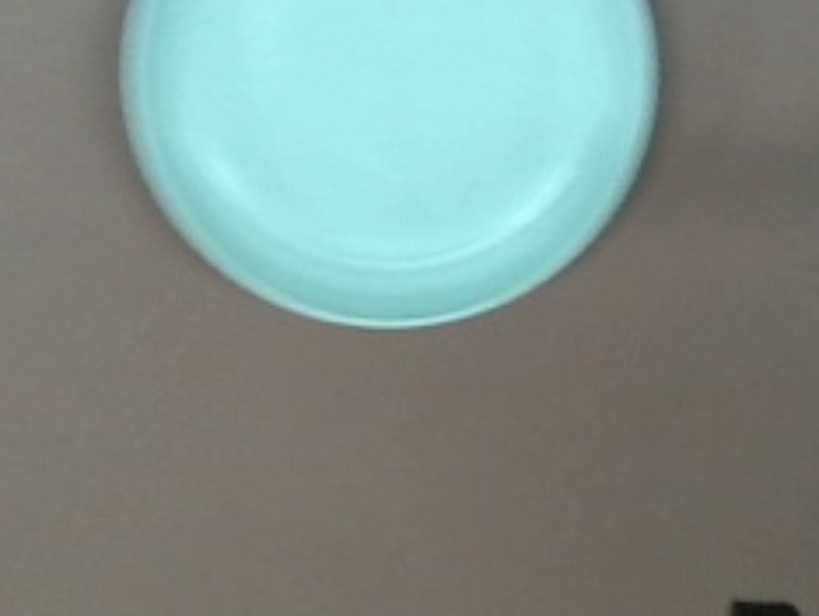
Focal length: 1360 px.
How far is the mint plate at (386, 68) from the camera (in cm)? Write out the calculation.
True size ≈ 20.5 cm
Edges: (120, 73), (659, 73)
Size in the image = 659 − 120 = 539 px
Distance = focal length × true size / size in the image = 1360 × 20.5 / 539 = 51.7 cm
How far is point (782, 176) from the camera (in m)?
0.557
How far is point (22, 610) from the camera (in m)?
0.611
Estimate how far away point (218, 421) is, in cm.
58.6
